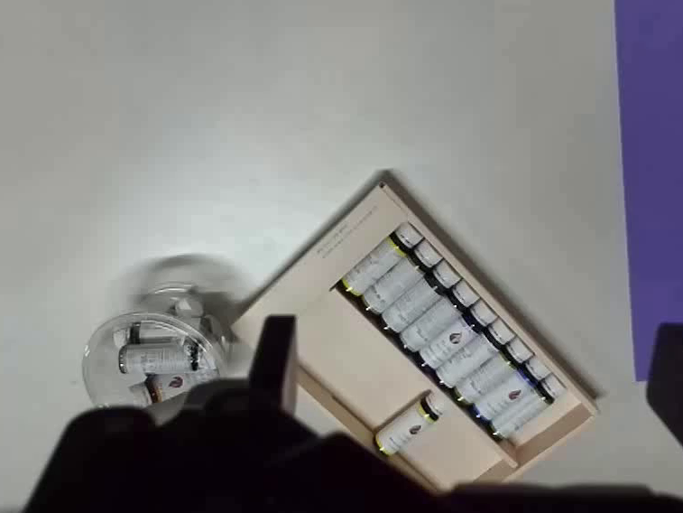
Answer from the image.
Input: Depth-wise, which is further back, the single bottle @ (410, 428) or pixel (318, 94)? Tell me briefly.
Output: Comparing pixel (318, 94) and the single bottle @ (410, 428), the more distant object is the single bottle @ (410, 428).
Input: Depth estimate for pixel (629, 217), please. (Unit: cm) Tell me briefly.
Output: In this image, the depth of pixel (629, 217) is roughly 54.0 cm.
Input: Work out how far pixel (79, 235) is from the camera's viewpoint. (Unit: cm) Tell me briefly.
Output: Along the camera's viewing axis, pixel (79, 235) is 57.3 cm out.
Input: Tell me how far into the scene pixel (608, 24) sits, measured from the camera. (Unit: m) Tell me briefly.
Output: From the viewpoint of this photo, pixel (608, 24) is 0.492 m away.
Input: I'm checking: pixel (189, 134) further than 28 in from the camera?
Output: no
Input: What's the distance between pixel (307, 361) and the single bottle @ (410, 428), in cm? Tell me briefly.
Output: The 3D distance between pixel (307, 361) and the single bottle @ (410, 428) comes to 11.5 cm.
